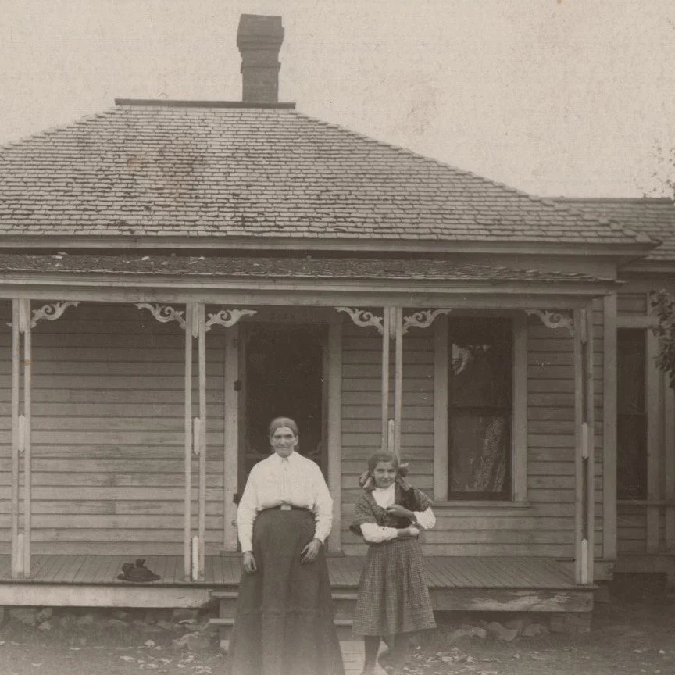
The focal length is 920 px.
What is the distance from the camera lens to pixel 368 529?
6371 millimetres

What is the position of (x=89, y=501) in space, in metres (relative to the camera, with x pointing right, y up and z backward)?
(-2.71, -1.80, -10.01)

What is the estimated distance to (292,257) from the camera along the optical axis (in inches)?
407

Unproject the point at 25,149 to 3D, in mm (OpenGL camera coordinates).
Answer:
(-4119, 2479, -12078)

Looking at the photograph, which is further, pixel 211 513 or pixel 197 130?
pixel 197 130

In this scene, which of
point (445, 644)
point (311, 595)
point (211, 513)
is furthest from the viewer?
point (211, 513)

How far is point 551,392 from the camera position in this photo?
1037 cm

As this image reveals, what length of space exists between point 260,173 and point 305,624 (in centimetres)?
678

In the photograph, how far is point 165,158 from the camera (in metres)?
11.9

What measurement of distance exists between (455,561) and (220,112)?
7.48 metres

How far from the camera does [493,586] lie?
28.1 ft

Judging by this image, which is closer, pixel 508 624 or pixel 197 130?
pixel 508 624

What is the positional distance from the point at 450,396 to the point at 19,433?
15.1 ft

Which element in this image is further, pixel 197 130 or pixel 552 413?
pixel 197 130

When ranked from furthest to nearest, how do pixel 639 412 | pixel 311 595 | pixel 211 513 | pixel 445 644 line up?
pixel 639 412, pixel 211 513, pixel 445 644, pixel 311 595

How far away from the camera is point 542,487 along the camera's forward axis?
10234 mm

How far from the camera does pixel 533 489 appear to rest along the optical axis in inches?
403

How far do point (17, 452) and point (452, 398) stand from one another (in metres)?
4.66

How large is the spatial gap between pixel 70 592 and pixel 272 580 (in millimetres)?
2973

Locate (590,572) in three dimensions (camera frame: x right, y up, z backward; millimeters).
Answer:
(2394, -2224, -8672)

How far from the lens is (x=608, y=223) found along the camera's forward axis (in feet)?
35.0

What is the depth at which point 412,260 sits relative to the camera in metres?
10.3

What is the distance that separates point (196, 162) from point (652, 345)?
632 centimetres
